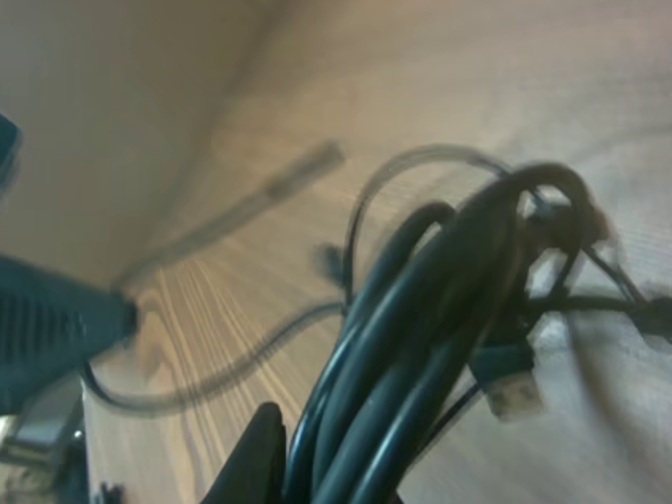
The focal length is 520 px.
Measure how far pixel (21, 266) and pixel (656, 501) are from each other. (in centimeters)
I'd say 22.7 centimeters.
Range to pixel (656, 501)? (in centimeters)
17.4 centimeters from the camera.
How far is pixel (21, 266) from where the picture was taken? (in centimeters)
Maybe 17.2 centimeters.
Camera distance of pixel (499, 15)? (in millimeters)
Pixel (499, 15) sits about 350 millimeters away.
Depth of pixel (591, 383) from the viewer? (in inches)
The depth is 8.1 inches.
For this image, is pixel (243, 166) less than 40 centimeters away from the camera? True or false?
false
